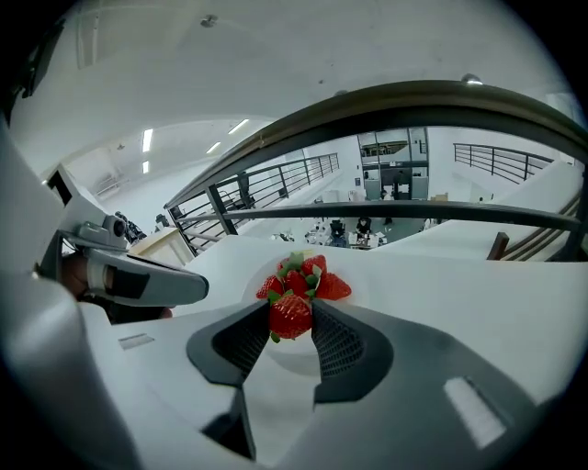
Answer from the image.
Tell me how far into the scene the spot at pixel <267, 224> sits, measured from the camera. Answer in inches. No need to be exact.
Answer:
The depth is 120 in.
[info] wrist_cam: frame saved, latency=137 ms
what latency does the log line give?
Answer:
the log gives a latency of 137 ms.
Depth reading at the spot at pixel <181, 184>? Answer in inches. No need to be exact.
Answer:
About 215 in.
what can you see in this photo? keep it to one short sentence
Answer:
there's some strawberries on a white plate, a white table, gripper jaws, a dark railing and a room down below with people in it.
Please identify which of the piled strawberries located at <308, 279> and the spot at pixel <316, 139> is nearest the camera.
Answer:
That's the piled strawberries located at <308, 279>.
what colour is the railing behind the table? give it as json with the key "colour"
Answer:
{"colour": "black"}
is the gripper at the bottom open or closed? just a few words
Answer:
open, with a gap between the jaws
